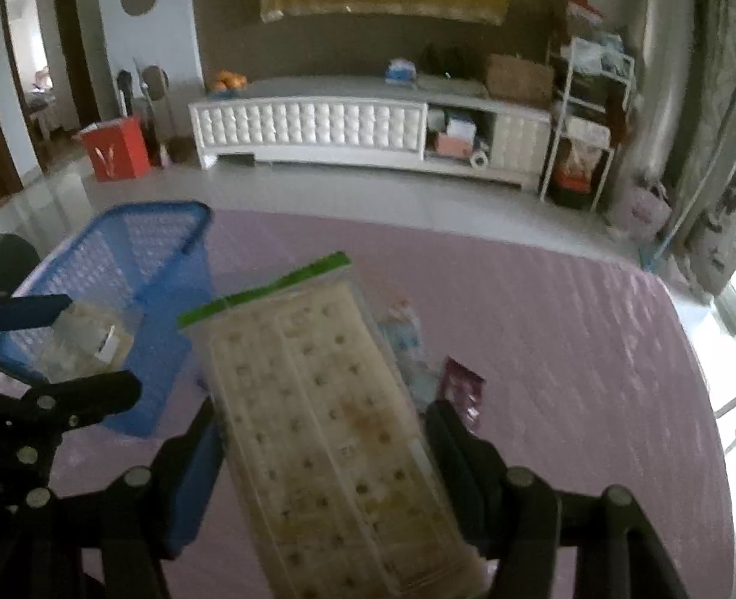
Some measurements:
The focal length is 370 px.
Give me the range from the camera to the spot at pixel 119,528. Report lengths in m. About 0.048 m
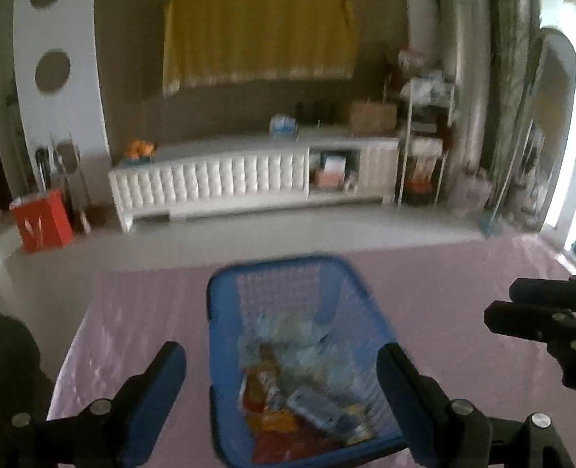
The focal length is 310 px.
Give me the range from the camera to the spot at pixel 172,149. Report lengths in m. About 1.633 m
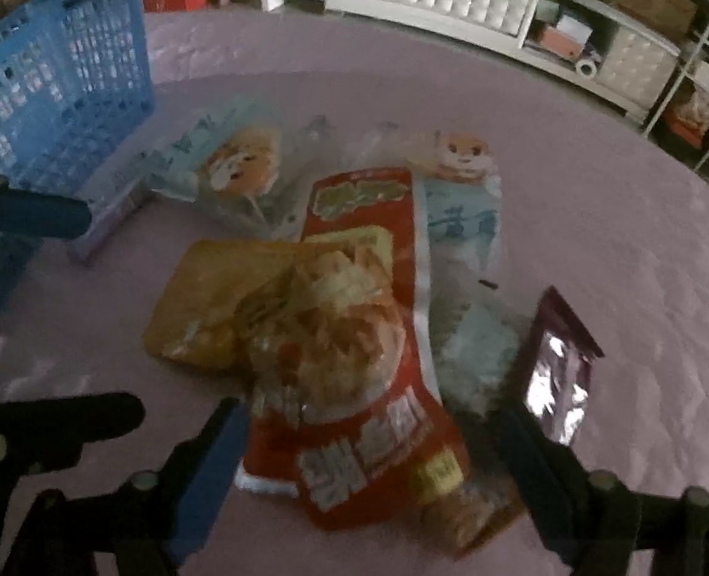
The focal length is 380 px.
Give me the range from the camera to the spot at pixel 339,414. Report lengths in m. About 0.106 m
